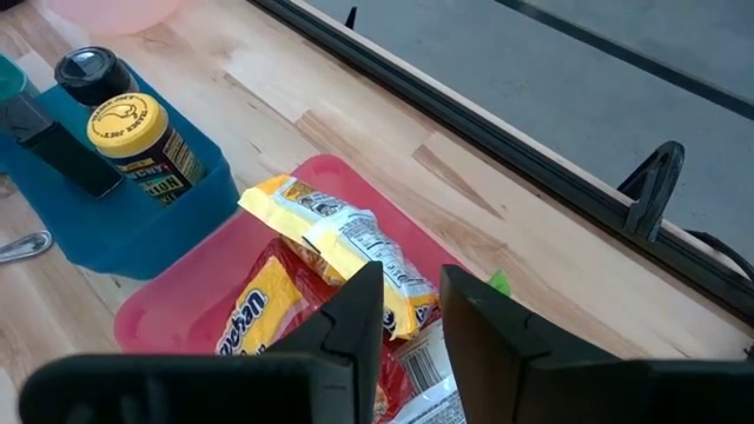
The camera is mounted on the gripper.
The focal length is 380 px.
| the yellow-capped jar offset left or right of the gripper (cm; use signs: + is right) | -17 |
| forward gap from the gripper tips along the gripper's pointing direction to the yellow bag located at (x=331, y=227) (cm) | 9 |
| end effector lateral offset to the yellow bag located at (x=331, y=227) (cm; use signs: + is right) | -4 |
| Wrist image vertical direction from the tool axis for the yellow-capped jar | up |
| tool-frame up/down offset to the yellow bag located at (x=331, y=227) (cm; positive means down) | 2 |
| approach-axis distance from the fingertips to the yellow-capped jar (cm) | 16 |
